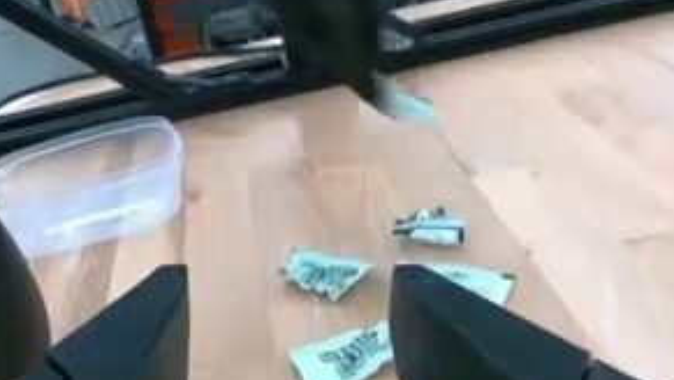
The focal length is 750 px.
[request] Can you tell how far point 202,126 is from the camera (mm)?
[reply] about 643 mm
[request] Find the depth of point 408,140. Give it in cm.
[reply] about 55.9 cm
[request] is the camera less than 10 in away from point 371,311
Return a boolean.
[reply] false
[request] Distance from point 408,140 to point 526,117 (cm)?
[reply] about 8.3 cm
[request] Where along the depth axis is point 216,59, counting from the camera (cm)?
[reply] about 78.9 cm
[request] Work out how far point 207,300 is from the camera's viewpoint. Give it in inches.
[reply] about 16.6 in
